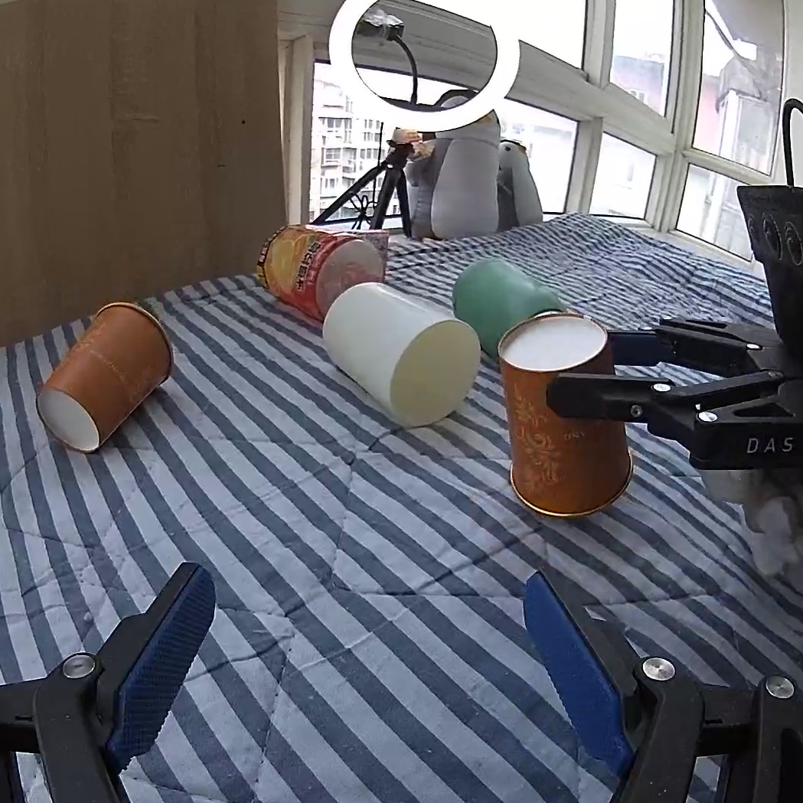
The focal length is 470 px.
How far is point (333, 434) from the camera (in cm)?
28.5
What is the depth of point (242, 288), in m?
0.471
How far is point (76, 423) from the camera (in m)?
0.238
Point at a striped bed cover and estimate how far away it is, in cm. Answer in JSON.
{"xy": [369, 741], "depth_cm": 14.3}
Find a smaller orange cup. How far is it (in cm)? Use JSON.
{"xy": [119, 361], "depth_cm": 25.3}
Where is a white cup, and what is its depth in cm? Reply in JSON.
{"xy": [399, 347], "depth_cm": 26.2}
